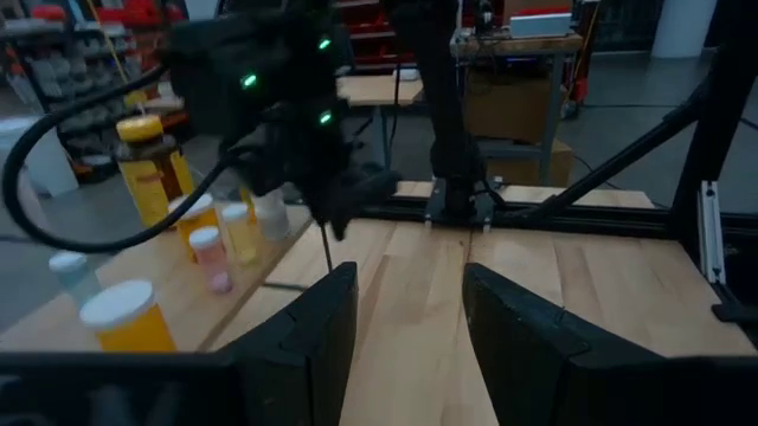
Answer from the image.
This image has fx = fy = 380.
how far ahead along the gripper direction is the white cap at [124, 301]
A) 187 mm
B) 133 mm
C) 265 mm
B)
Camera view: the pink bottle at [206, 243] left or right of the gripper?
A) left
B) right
A)
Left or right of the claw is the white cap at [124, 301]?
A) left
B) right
A)
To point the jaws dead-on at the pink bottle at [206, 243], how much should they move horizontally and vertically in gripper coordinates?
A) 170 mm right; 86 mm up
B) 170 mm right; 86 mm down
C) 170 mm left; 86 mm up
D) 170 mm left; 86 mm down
D)
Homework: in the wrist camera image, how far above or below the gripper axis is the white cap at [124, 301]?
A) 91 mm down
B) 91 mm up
A)
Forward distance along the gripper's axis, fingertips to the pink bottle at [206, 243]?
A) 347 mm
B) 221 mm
B)
